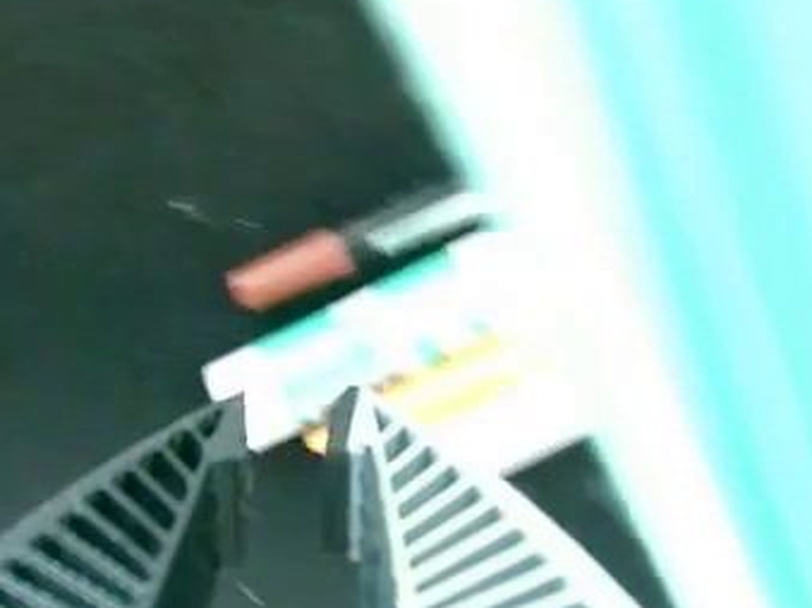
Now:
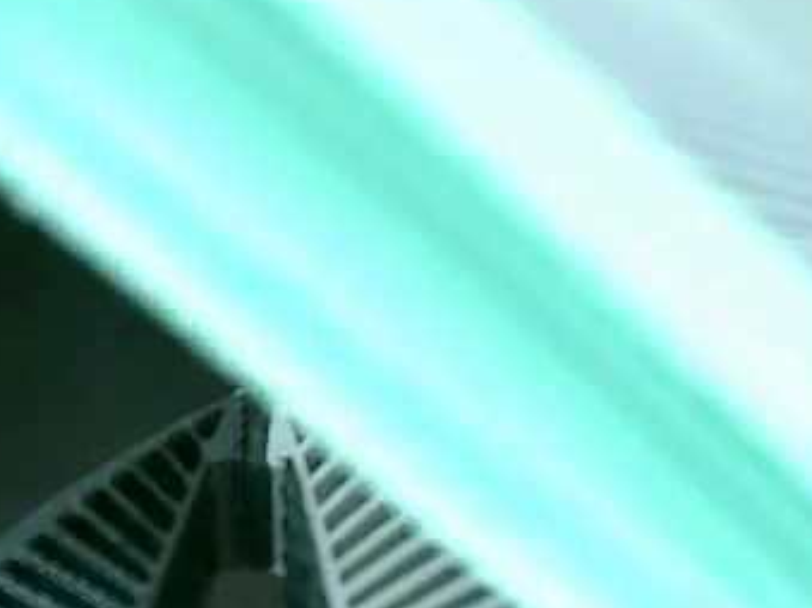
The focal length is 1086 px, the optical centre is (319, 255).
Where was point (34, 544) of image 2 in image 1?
on the gripper
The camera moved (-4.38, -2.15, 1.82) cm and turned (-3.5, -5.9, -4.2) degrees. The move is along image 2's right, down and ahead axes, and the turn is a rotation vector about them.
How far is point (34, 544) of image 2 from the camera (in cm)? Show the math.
Same point in image 1: it moves with the camera, so can't triangulate
Depth by eye ~ 10.3 cm
